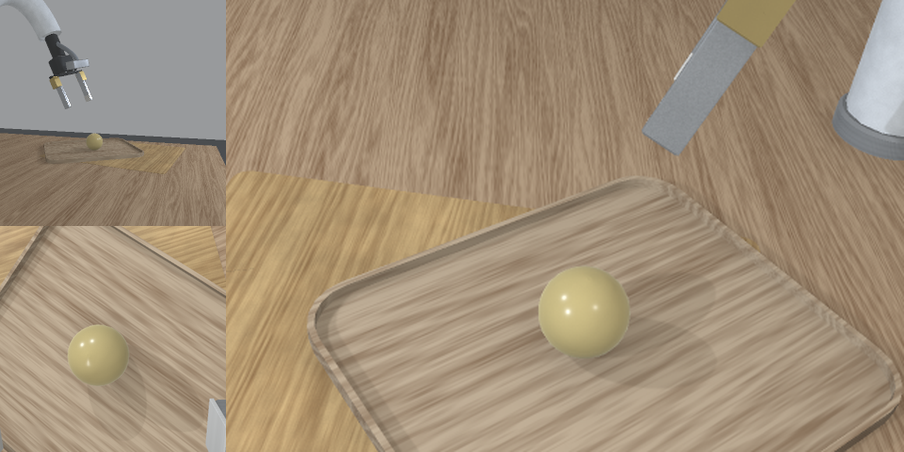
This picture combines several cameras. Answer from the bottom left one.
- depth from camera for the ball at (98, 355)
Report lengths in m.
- About 0.217m.
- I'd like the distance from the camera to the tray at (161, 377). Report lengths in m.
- About 0.257m.
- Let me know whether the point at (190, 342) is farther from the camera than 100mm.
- Yes.
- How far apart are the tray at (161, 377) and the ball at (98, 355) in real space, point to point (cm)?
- About 7.6cm.
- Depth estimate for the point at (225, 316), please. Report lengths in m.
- About 0.243m.
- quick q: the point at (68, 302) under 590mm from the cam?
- Yes.
